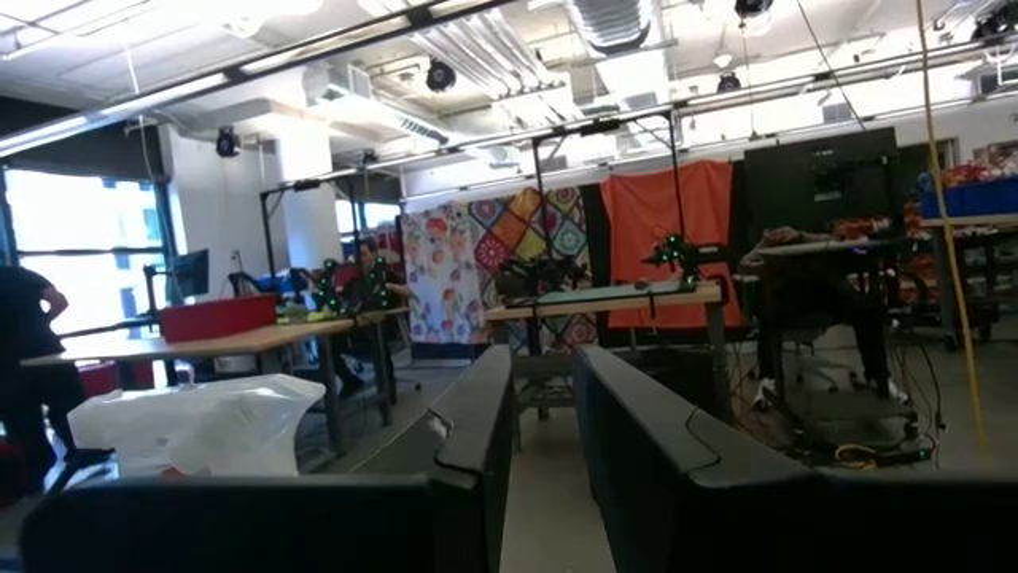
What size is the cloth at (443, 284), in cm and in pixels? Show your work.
Physical size ~ 136.7 cm
Edge pixels: (437, 208), (449, 343)
Apparent size = sqrt((449 - 437)**2 + (343 - 208)**2) = 136 px
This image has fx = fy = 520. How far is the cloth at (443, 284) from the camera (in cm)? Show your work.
Distance = focal length * physical size / apparent size = 520 * 136.7 / 136 = 522.7 cm
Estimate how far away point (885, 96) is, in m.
4.30
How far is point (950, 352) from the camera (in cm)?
356.4
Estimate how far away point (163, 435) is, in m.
0.18
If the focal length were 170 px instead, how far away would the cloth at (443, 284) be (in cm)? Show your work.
Distance = focal length * physical size / apparent size = 170 * 136.7 / 136 = 170.9 cm
